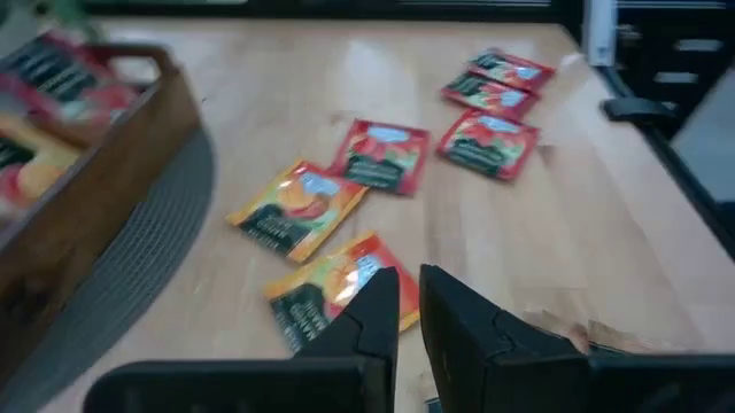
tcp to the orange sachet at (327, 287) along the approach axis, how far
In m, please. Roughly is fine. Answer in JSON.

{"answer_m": 0.09}

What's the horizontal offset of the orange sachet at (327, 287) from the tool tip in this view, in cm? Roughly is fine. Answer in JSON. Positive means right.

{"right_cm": -3}

